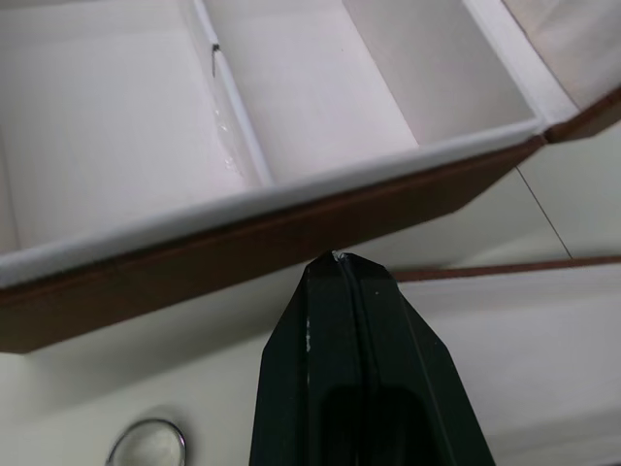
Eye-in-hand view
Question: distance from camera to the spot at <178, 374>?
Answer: 4.6 in

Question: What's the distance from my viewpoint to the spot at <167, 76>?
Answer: 6.0 in

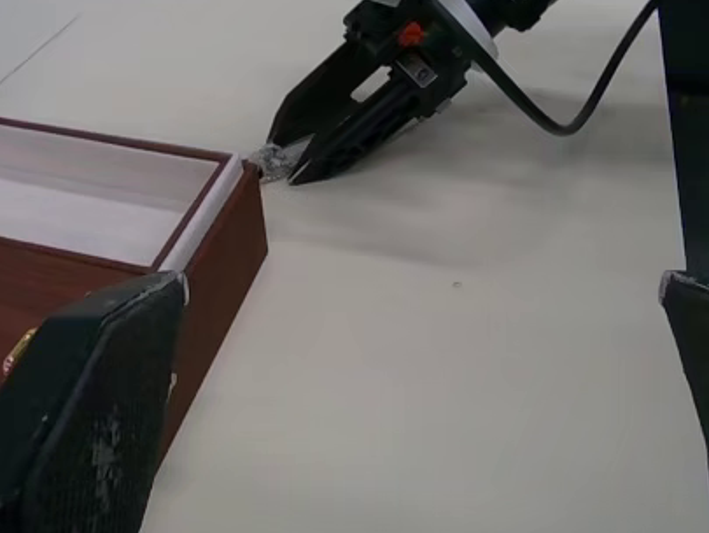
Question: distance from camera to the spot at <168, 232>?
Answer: 11.6 in

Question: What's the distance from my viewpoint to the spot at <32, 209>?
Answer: 12.0 in

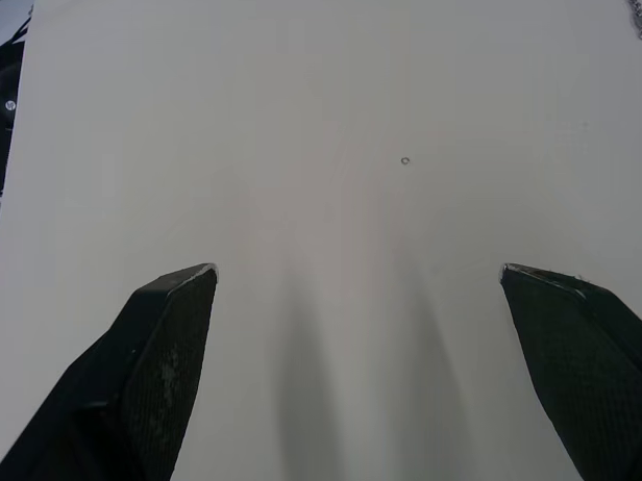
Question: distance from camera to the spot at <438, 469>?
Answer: 4.9 in

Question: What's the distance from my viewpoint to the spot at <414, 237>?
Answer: 6.1 in

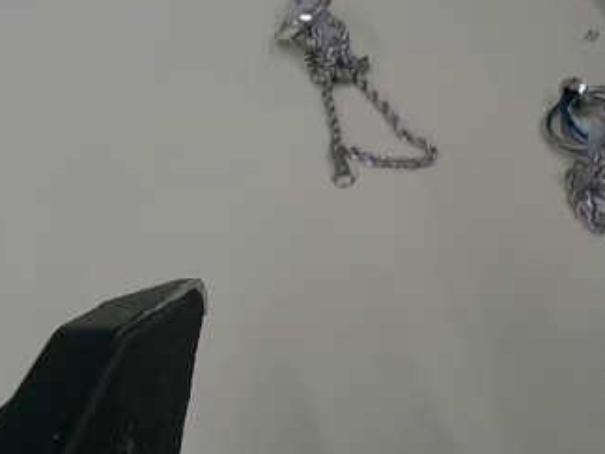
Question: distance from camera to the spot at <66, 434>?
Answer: 2.5 in

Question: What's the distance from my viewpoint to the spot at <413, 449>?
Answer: 6.2 in

